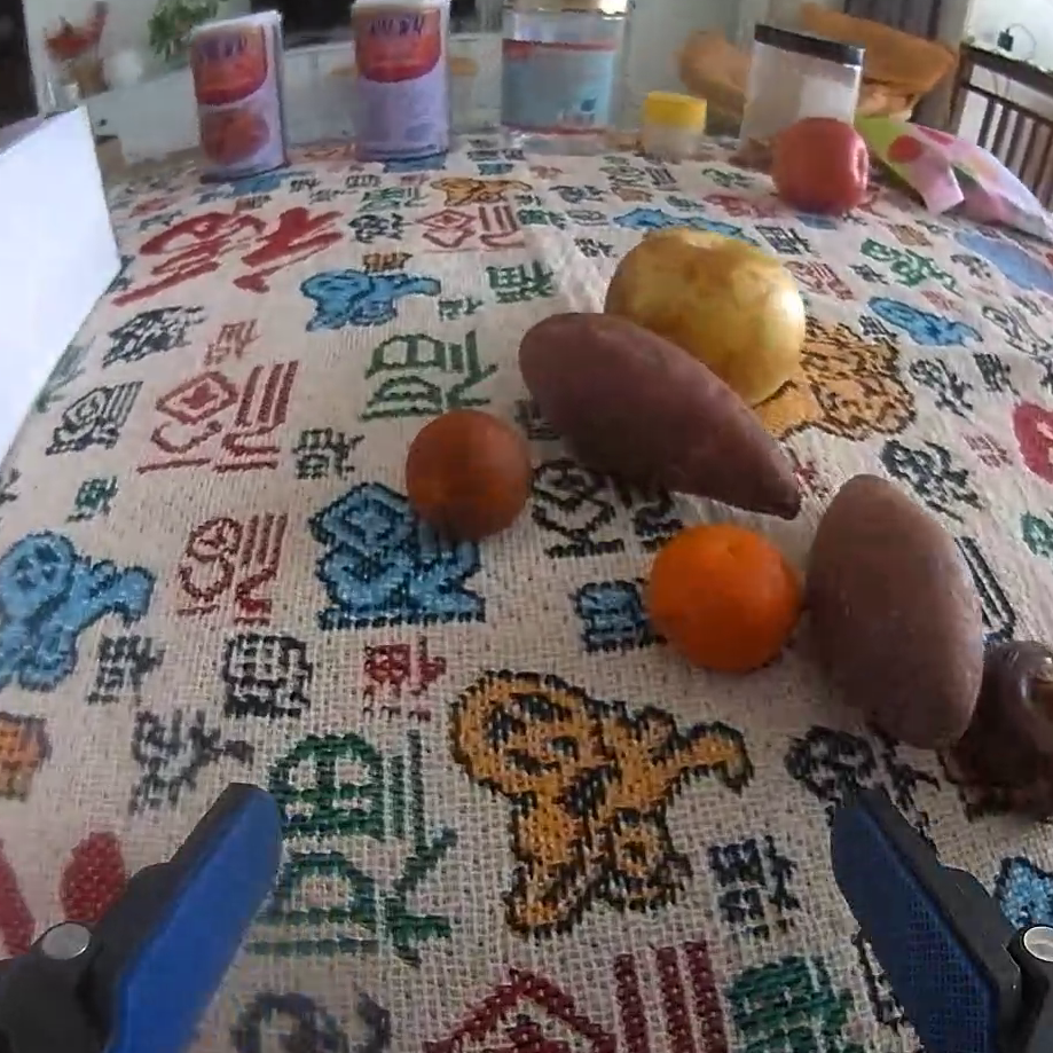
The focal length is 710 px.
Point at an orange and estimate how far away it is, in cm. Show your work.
Position in the image: (722, 598)
Edge pixels: (654, 562), (791, 631)
Span in the image = √((791 − 654)² + (631 − 562)²) = 153 px
True span ≈ 3.4 cm
Distance = focal length × true span ÷ span in the image = 710 × 3.4 ÷ 153 = 15.8 cm
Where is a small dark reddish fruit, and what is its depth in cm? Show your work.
Position in the image: (468, 464)
Edge pixels: (468, 410), (468, 540)
Span in the image = 540 − 410 = 130 px
True span ≈ 3.2 cm
Distance = focal length × true span ÷ span in the image = 710 × 3.2 ÷ 130 = 17.5 cm
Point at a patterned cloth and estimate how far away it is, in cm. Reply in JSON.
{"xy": [557, 1032], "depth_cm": 10.9}
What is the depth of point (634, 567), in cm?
18.0
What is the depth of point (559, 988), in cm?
11.4
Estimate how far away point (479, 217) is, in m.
0.337
